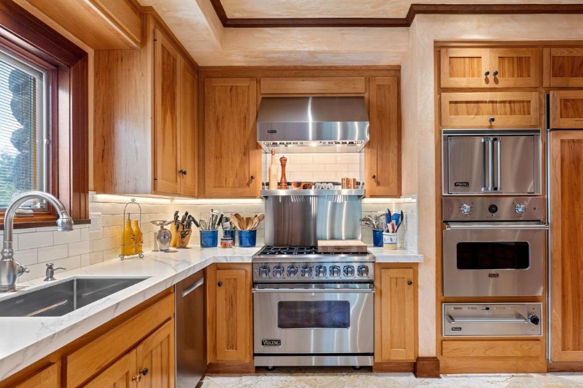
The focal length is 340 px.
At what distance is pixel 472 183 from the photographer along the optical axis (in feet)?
7.64

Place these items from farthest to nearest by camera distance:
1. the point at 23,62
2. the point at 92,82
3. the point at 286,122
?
the point at 286,122 > the point at 92,82 > the point at 23,62

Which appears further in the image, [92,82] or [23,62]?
[92,82]

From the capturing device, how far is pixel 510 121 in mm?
2339

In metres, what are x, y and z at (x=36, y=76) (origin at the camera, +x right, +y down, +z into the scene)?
(-1.34, -0.62, 1.89)

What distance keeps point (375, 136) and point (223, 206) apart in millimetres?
1503

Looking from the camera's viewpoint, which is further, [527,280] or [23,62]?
[527,280]

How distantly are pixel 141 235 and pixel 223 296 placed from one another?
725 mm

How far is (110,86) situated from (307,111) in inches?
53.6

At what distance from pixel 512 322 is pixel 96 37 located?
3.24 metres

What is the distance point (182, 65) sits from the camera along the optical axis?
2.59 meters

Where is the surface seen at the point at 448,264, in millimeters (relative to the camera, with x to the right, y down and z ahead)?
(1127, 506, 2317)

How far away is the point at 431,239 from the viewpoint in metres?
2.35

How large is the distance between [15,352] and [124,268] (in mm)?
1145

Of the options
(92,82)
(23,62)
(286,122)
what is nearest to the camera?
(23,62)

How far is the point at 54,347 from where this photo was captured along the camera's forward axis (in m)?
0.96

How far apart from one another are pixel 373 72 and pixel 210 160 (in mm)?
1563

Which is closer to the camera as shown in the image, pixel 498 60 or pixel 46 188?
pixel 46 188

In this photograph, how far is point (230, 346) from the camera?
2424 mm

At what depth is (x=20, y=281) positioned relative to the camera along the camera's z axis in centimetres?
163

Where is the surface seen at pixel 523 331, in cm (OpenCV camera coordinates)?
(166, 98, 227)

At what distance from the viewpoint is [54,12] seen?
1776 mm

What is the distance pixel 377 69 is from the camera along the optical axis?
112 inches
